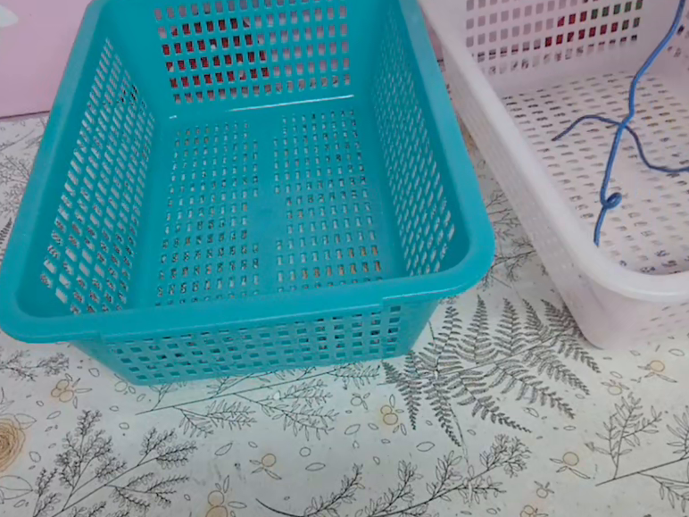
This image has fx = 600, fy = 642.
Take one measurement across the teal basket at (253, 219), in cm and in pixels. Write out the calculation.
True size ≈ 26.2 cm
Edges: (24, 198), (464, 147)
Apparent size = √((464 - 24)² + (198 - 147)²) = 443 px
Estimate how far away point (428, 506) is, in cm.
33.7
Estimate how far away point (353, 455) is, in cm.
35.8
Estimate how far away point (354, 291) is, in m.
0.294
